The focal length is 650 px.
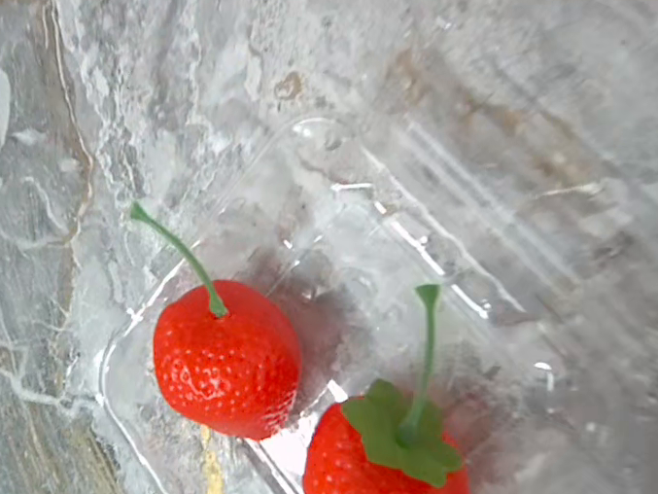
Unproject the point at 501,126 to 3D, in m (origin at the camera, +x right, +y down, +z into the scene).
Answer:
(0.042, -0.028, 0.171)

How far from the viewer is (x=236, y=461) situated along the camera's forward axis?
191 millimetres

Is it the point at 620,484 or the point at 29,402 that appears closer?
the point at 620,484

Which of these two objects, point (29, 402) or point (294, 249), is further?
point (29, 402)

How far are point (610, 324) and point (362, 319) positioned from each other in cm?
6.1

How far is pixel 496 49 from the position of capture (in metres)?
0.17

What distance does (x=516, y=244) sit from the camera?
0.553 ft

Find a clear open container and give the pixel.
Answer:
(479,256)

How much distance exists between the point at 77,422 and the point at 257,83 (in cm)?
12.1

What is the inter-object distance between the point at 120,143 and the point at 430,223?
10.7cm

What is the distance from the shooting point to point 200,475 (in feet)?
0.64

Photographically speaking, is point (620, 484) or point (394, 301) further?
point (394, 301)

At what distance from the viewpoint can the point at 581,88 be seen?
6.52 inches

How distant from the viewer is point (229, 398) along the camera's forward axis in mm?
159

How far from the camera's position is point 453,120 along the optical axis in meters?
0.17

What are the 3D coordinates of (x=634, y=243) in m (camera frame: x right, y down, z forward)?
(0.070, 0.000, 0.160)

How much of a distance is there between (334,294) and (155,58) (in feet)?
0.31

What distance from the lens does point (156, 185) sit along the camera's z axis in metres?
0.21
